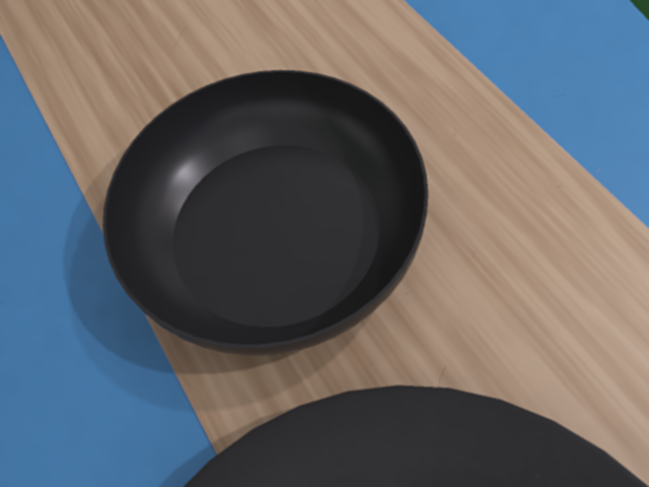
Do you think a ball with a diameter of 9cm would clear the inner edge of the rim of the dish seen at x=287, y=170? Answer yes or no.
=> Yes
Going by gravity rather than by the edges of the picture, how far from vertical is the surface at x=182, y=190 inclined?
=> 57°
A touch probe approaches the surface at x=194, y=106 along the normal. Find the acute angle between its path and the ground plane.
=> 6°
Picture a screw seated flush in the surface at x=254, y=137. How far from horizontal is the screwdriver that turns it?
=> 57°
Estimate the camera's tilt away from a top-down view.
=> 29°
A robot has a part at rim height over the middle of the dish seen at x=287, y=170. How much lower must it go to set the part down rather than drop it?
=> 3cm
